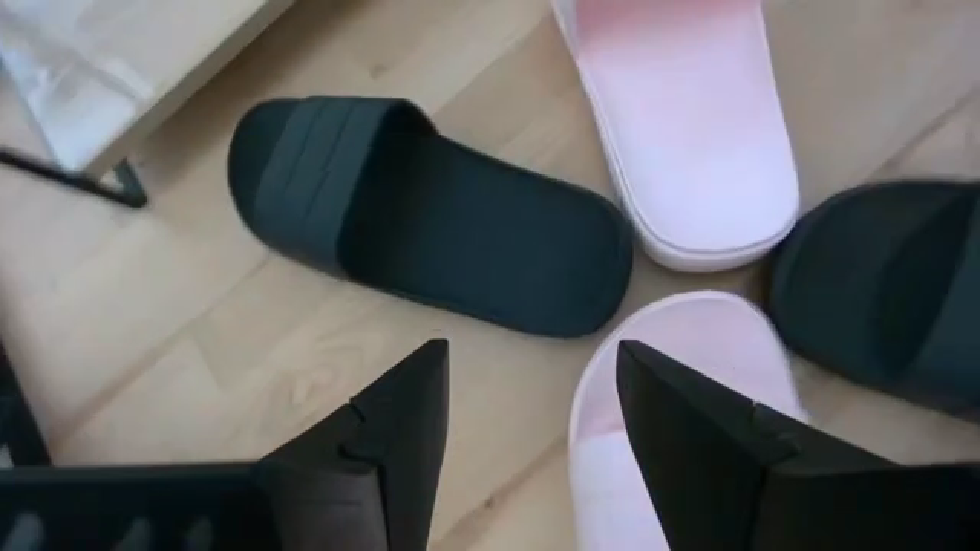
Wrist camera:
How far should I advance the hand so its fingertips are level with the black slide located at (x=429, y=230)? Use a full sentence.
Projected onto the approach axis, the distance from the fingertips to the black slide located at (x=429, y=230) comes to 16 cm.
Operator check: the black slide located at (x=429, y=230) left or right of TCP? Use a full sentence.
The lateral correction needed for the black slide located at (x=429, y=230) is to the left.
